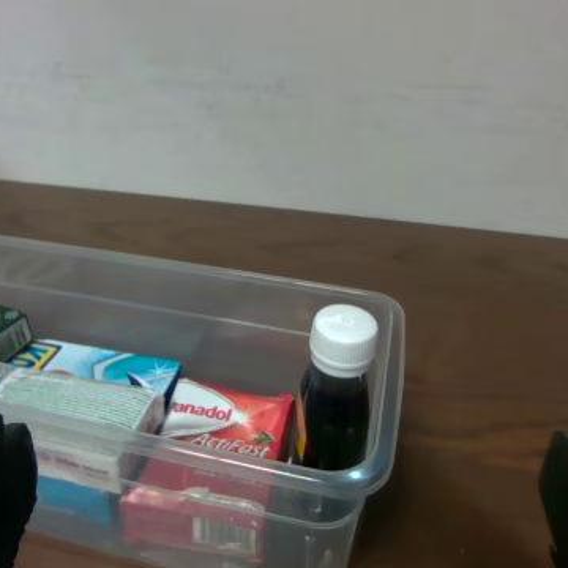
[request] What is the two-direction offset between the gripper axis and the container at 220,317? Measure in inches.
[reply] 2 inches to the left, then 3 inches down
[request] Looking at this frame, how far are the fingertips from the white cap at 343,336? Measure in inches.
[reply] Roughly 5 inches
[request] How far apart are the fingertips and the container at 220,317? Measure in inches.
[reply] Roughly 9 inches
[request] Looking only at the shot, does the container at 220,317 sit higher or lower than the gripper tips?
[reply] Higher
